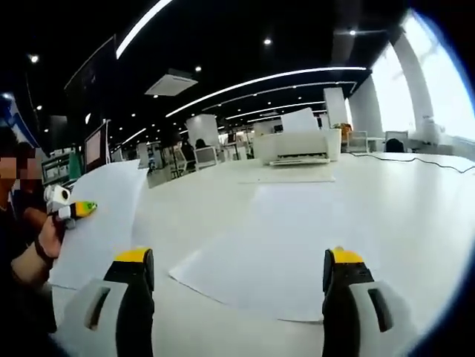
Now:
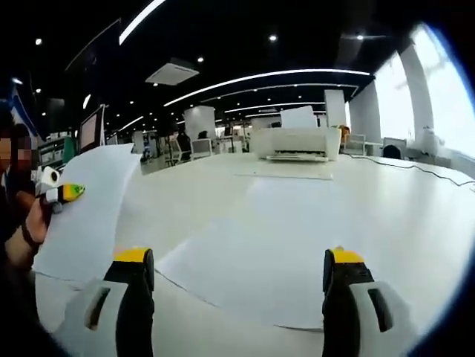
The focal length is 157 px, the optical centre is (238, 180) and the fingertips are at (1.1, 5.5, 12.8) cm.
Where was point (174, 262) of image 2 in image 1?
[186, 269]
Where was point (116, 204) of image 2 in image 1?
[129, 219]
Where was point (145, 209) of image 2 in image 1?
[154, 222]
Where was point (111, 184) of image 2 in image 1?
[122, 199]
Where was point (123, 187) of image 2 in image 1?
[134, 202]
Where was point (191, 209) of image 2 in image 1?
[199, 220]
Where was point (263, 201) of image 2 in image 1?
[267, 207]
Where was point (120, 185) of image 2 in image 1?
[131, 200]
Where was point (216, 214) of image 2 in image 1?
[223, 223]
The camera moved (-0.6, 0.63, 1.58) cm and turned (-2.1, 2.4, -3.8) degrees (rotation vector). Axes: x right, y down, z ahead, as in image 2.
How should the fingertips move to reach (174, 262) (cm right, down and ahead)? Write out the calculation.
Same point in image 1: (186, 269)
Lens distortion: too large to triangulate
Depth by eye: about 14.2 cm
Right of the camera: about -6.9 cm
Down from the camera: about 8.7 cm
From the fingertips = (right, down, depth) - fingertips = (-6.9, 8.7, 14.2) - (1.1, 5.5, 12.8) = (-8.0, 3.2, 1.4) cm
Is that point where the fingertips would close? no
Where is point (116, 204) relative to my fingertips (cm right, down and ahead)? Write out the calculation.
Same point in image 1: (129, 219)
Lens distortion: too large to triangulate
Depth by eye: about 17.1 cm
Right of the camera: about -17.1 cm
Down from the camera: about 3.4 cm
From the fingertips = (right, down, depth) - fingertips = (-17.1, 3.4, 17.1) - (1.1, 5.5, 12.8) = (-18.2, -2.1, 4.3) cm
Is that point where the fingertips would close? no
